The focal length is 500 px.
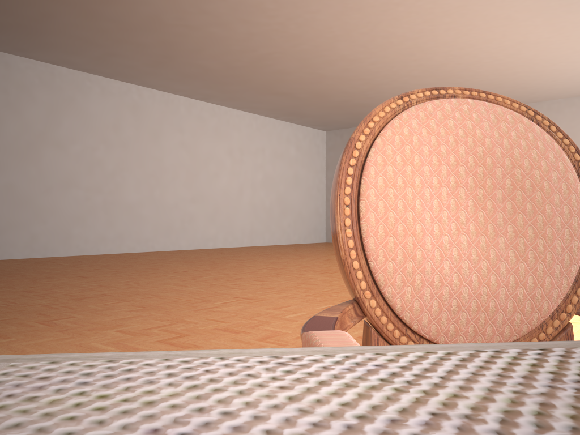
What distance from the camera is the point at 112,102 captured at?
1151cm

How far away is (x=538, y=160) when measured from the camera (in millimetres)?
700

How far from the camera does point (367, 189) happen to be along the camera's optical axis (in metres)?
0.67

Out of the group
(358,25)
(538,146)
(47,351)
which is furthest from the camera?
(358,25)

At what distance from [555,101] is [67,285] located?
12924mm

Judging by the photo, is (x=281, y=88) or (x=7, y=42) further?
(x=281, y=88)

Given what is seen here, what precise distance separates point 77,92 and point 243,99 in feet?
13.8

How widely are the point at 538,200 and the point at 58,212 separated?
36.5 feet

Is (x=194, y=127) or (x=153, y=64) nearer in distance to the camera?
(x=153, y=64)

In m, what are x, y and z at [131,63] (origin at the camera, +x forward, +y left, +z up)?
(10.37, 3.27, 3.30)

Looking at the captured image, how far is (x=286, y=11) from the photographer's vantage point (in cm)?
780

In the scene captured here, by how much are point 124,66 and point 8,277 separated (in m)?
5.64

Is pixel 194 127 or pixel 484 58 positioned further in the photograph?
pixel 194 127

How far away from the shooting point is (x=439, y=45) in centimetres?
927

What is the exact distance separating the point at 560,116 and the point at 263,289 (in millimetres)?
11427

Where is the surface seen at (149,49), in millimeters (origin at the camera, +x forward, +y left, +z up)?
(9527, 2670, 3301)

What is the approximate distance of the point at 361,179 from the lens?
678 millimetres

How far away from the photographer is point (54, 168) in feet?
34.3

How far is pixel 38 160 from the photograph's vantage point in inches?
402

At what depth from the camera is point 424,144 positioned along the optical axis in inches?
27.2

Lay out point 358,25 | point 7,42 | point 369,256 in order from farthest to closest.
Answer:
point 7,42 → point 358,25 → point 369,256

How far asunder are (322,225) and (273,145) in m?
3.66

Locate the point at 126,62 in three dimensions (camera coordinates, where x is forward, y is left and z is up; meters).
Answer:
(10.30, 3.35, 3.30)
